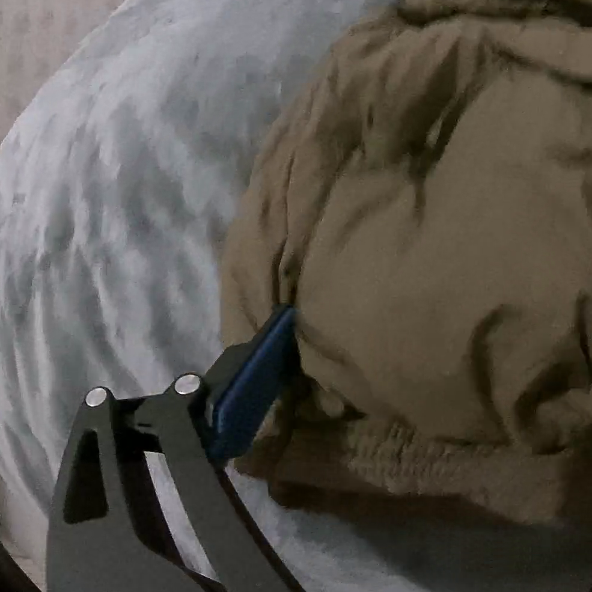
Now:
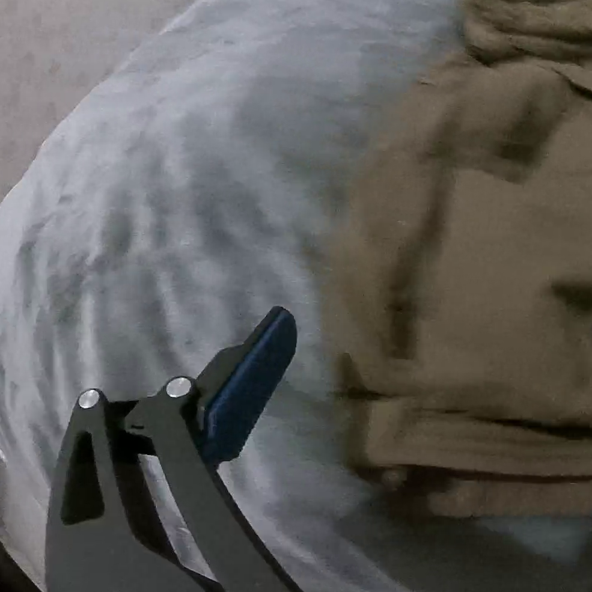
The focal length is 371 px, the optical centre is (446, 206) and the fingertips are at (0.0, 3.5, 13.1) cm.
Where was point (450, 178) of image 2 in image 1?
[345, 156]
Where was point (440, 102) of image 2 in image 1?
[347, 69]
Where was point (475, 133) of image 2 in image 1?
[373, 106]
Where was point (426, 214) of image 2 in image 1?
[317, 197]
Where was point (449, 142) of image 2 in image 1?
[347, 115]
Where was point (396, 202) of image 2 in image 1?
[287, 184]
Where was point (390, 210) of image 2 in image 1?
[281, 193]
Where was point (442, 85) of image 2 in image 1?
[352, 51]
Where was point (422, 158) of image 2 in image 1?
[317, 134]
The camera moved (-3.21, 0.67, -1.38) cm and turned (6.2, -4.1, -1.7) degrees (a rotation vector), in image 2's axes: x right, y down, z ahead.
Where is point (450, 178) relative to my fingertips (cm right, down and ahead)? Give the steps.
Match in image 1: (345, 156)
Lens distortion: small
Corrected for the turn = (345, 156) rotated by (-6.2, 4.1, 1.7) degrees = (375, 194)
Shift in x = 375 - 450 = -75 px
Pixels from centre = 375 - 446 = -71 px
Depth = (focal length * move right - pixels from centre * move ahead) / shift = (371 * (-3.21) - (-71) * (-1.38)) / (-75) = (-1190.91 - 97.98) / (-75) = -1288.89 / (-75) = 17.2 cm
Right of the camera = (x - centre x) * depth / focal length = (450 - 446) * 17.2 / 371 = 0.2 cm
Down from the camera = (y - centre y) * depth / focal length = (178 - 206) * 17.2 / 371 = -1.3 cm
Offset = (right, down, depth) - fingertips = (0.2, -1.3, 17.2) - (0.0, 3.5, 13.1) = (0.2, -4.8, 4.1) cm
Between the fingers? no
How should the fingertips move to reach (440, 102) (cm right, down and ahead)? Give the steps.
Match in image 1: (347, 69)
Lens distortion: too large to triangulate
Depth by eye ≈ 19.5 cm
Right of the camera = (x - centre x) * depth / focal length = (440 - 446) * 19.5 / 371 = -0.3 cm
Down from the camera = (y - centre y) * depth / focal length = (102 - 206) * 19.5 / 371 = -5.5 cm
Offset = (right, down, depth) - fingertips = (-0.3, -5.5, 19.5) - (0.0, 3.5, 13.1) = (-0.3, -9.0, 6.4) cm
Between the fingers? no
